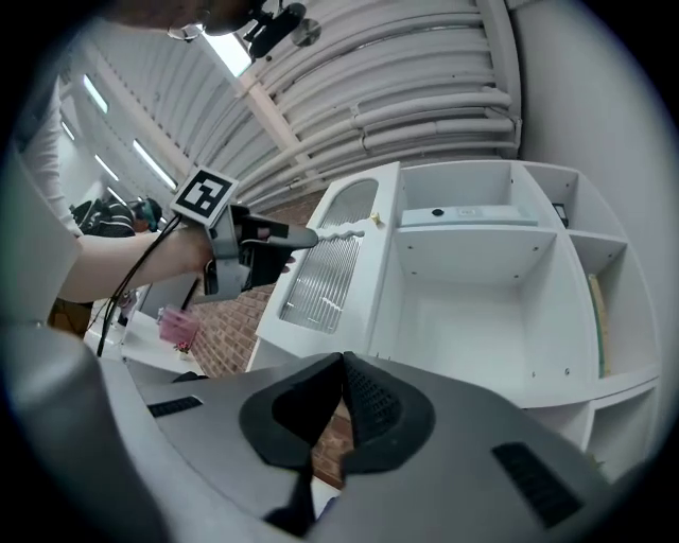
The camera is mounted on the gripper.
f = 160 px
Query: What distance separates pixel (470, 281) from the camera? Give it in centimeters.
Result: 41.8 cm.
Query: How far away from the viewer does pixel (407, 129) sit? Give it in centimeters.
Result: 79.9 cm.
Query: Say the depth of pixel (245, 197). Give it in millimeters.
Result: 1857 mm.
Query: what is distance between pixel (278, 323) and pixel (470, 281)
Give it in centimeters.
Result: 56.3 cm.
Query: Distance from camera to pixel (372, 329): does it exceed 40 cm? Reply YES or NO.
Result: NO.
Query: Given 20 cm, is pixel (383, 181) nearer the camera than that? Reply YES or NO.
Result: NO.
